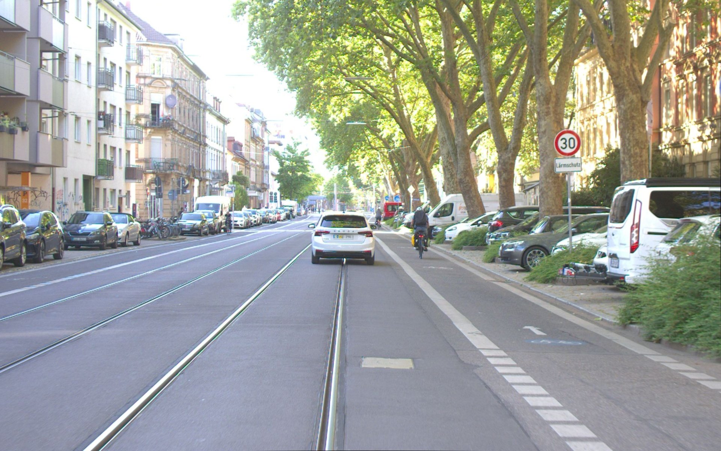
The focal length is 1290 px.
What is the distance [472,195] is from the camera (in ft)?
223

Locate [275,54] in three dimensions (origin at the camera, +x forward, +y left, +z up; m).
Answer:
(79.10, 5.10, 10.15)

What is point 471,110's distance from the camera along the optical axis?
59400 mm

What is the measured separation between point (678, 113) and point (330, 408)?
61.6 meters

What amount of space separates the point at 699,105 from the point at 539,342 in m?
50.1

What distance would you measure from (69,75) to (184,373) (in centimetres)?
5724

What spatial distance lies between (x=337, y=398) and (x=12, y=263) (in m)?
24.4

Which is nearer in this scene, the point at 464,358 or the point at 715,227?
the point at 464,358

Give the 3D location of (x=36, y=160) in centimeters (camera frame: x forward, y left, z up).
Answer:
(5758, 1440, 268)

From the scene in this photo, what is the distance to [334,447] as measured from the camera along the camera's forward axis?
842cm

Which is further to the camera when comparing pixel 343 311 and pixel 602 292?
pixel 602 292

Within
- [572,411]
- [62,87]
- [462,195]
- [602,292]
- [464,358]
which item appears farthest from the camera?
[462,195]

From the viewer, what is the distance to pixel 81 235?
47.8 meters

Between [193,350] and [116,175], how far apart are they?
65.1 m

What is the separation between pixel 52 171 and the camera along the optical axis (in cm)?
6629

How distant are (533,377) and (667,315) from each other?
4.32 metres

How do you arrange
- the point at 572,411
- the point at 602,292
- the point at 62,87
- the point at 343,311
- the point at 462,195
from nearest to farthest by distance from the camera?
the point at 572,411 < the point at 343,311 < the point at 602,292 < the point at 62,87 < the point at 462,195

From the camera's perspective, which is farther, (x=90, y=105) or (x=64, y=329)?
(x=90, y=105)

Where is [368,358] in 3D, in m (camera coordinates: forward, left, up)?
(12.97, -0.10, -1.38)

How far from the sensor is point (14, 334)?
596 inches

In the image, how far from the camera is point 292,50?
70.5 metres

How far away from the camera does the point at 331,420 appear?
9254 millimetres

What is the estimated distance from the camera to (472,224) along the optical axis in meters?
56.2
